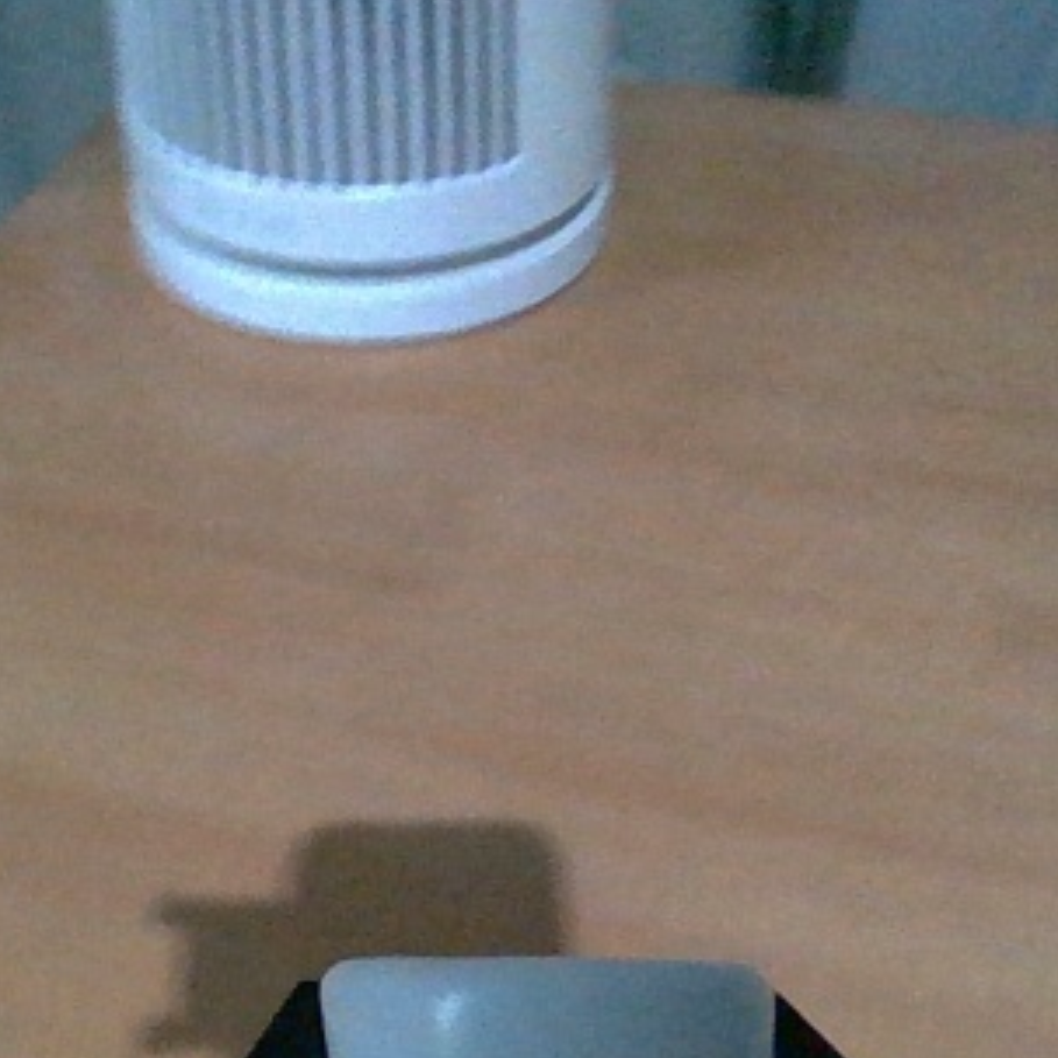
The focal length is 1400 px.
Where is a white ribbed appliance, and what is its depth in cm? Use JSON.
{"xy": [357, 78], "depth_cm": 28.7}
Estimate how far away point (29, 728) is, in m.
0.251
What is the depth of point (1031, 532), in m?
0.279
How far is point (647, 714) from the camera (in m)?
0.248
